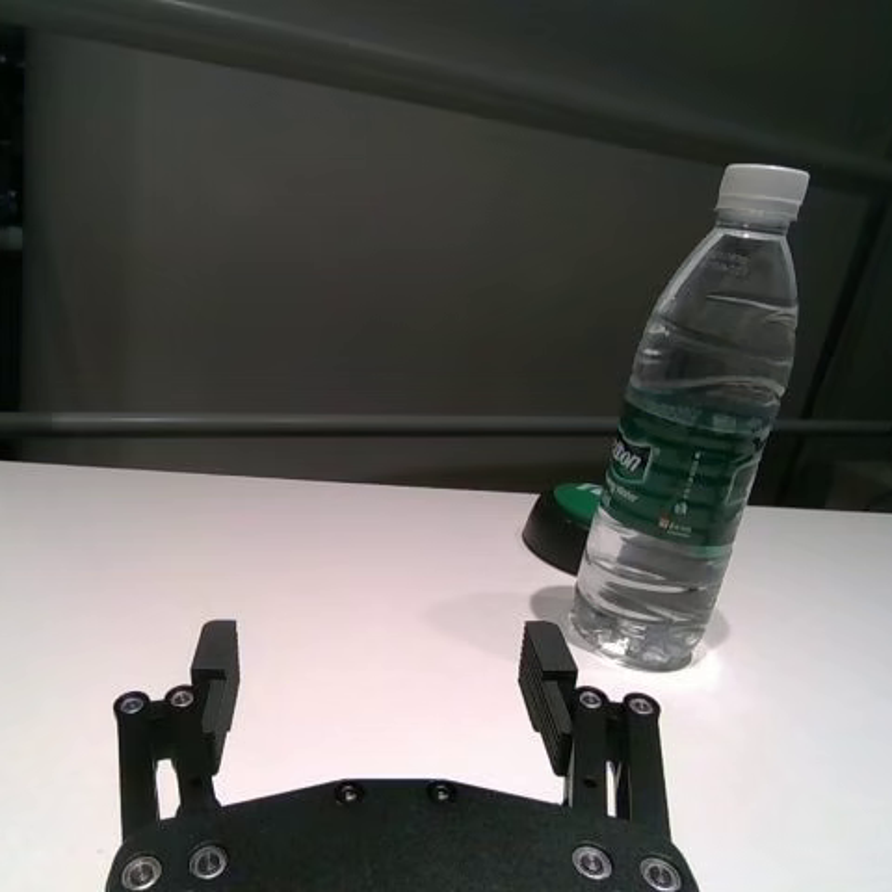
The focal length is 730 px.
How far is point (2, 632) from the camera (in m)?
0.289
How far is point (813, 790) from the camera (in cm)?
26.7
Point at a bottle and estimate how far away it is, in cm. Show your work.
Position in the image: (714, 354)
Opposite edges: (616, 658), (777, 168)
Size in pixels = sqrt((777 - 616)^2 + (658 - 168)^2) = 516 px
Physical size ≈ 21.1 cm
Depth = focal length * physical size / size in pixels = 730 * 21.1 / 516 = 29.9 cm
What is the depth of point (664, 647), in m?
0.314
